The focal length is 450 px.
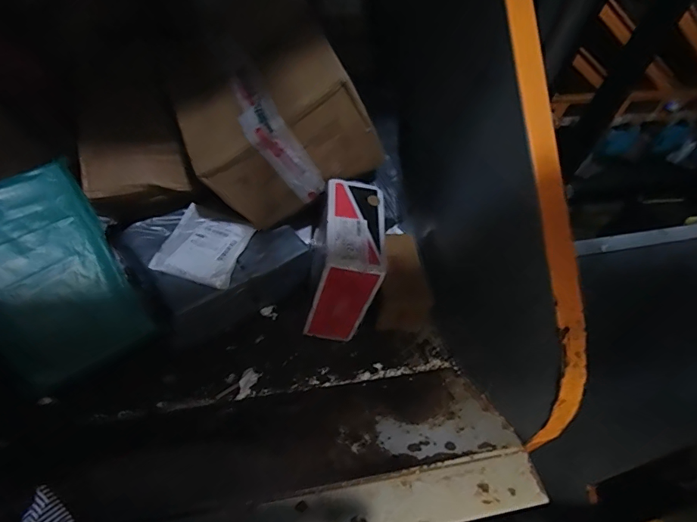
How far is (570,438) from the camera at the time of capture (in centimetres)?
157.8

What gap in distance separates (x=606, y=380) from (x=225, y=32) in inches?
58.77

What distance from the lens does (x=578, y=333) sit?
1.741 feet

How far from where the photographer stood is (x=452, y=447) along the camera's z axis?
1.918 feet

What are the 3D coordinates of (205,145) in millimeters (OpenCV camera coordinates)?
(-197, -156, 612)

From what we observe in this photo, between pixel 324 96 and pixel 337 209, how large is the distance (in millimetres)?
150

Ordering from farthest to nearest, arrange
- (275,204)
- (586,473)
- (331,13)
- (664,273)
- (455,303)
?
(586,473) → (664,273) → (331,13) → (455,303) → (275,204)

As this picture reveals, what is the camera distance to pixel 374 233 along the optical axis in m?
0.65

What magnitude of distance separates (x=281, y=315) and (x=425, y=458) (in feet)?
1.11

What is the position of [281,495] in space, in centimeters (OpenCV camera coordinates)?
(-7.9, 27.5, 49.9)

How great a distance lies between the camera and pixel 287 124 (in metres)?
0.61

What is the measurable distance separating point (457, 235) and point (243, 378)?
0.44 m

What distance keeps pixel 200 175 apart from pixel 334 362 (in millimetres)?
358

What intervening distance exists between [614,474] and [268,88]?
1645mm

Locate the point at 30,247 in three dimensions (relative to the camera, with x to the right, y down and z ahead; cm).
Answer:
(-43.3, -1.8, 57.8)

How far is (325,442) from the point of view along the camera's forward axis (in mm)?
578

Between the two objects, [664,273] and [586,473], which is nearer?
[664,273]

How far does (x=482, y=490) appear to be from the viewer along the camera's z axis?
0.55 metres

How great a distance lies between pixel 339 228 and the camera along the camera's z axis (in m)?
0.63

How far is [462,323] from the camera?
2.619ft

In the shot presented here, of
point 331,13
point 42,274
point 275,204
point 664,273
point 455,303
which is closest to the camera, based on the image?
point 42,274

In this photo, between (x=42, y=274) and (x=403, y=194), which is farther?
(x=403, y=194)

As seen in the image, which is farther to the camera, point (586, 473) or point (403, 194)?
point (586, 473)
